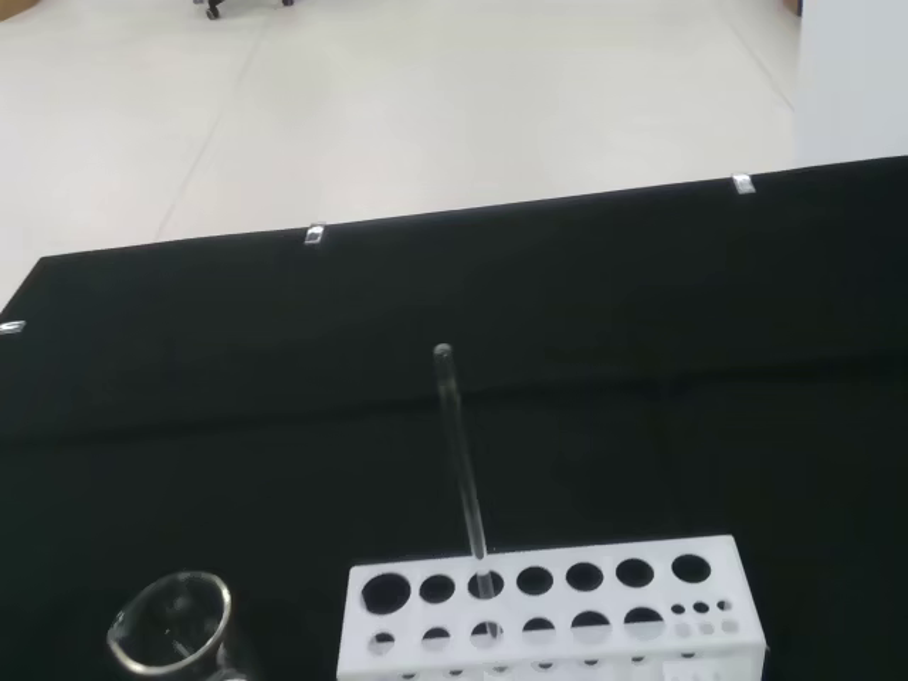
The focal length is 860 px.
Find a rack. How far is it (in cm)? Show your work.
Pixel: (546, 609)
Edges: (345, 607), (755, 607)
Apparent span = 755 - 345 = 410 px
Real span ≈ 22.8 cm
Distance = focal length * real span / apparent span = 860 * 22.8 / 410 = 47.8 cm
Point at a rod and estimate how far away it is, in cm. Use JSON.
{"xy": [461, 451], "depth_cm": 44.9}
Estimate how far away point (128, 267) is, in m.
1.029
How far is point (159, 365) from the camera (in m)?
0.867
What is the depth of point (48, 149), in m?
3.096
